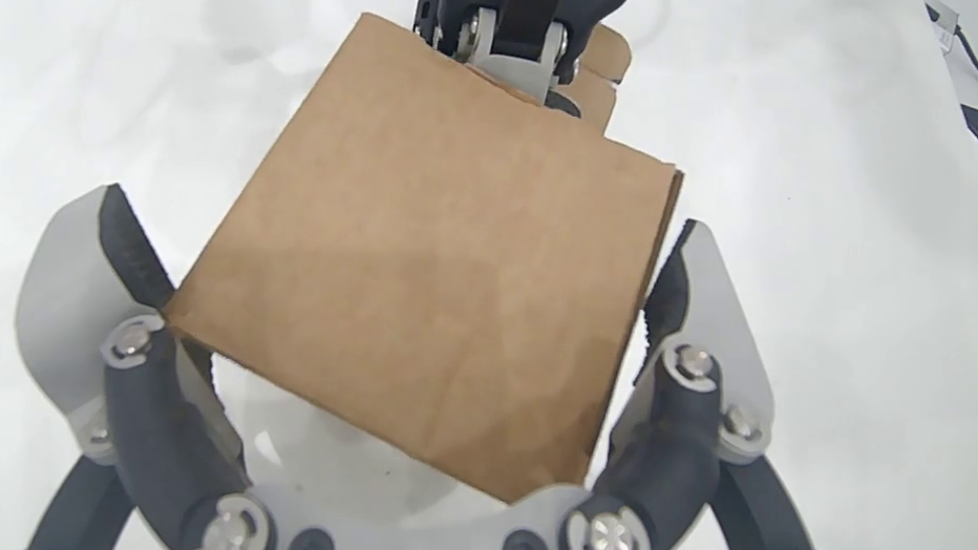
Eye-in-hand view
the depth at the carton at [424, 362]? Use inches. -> About 3.5 in.
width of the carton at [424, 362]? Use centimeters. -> About 7.9 cm.
